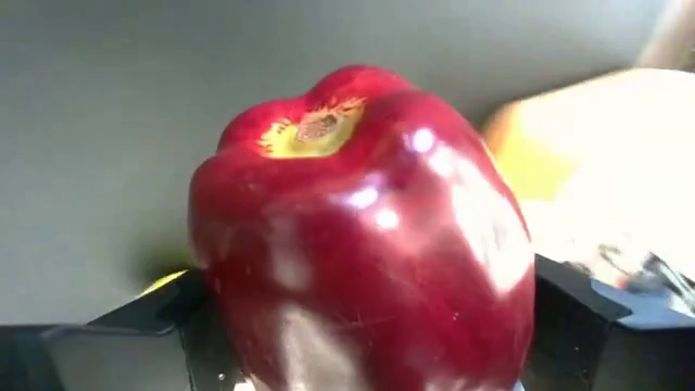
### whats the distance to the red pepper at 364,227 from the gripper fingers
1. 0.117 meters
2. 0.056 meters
2. 0.056 meters

